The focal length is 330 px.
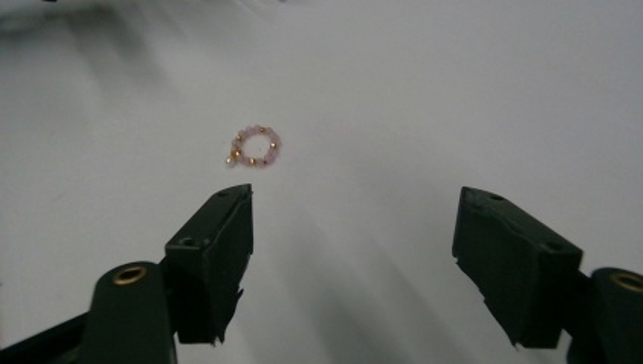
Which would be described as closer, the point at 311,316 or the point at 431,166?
the point at 311,316

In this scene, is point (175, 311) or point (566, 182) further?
point (566, 182)

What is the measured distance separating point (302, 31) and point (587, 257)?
0.22 m

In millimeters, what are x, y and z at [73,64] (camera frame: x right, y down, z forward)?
(-194, -92, 256)

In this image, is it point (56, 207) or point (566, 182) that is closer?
point (566, 182)

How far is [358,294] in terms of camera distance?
0.428 feet

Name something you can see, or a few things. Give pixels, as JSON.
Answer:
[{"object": "bead ring", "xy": [255, 147]}]

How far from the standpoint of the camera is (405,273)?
0.13 m

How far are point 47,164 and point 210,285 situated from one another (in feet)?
0.62

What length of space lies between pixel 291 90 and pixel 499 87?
12.2 centimetres

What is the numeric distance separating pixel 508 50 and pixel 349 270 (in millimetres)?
173

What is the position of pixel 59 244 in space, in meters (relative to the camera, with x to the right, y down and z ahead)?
(-0.128, 0.031, 0.160)

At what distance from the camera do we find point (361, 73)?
208mm

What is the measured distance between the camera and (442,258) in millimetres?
135

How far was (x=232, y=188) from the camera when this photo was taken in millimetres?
96

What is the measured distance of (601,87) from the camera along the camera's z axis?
0.18 metres

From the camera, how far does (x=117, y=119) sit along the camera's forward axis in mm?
211

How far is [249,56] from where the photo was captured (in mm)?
233
